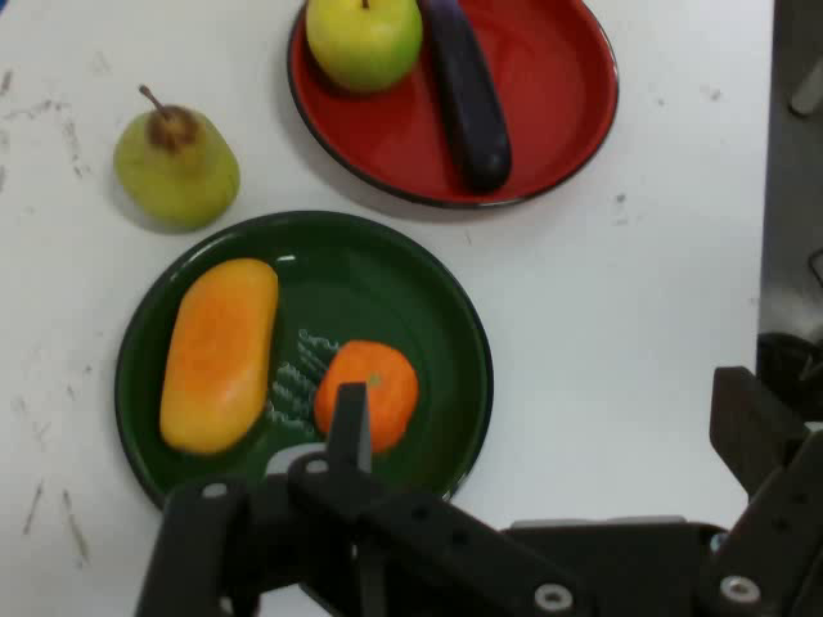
### Which one's further back, the green apple or the mango? Tell me briefly.
The green apple is deeper.

### Let me check the distance from the pear at (x=176, y=161) to the white table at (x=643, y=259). Tell me briefly.
Close to 0.328 metres.

### Jaw opening for the pear? Tell me briefly.
That'd be about 0.077 metres.

### What distance is the eggplant from the camera at? Tell me briefly.
The eggplant sits about 0.544 metres away.

### How wide must the gripper open to fit around the mango? Tell me briefly.
Close to 0.056 metres.

### Tell me which of the red plate at (x=553, y=77) and the pear sits nearer to the lens. Tell me briefly.
The pear.

### In the real world, how long is the mango? Tell me briefly.
Somewhere around 0.117 metres.

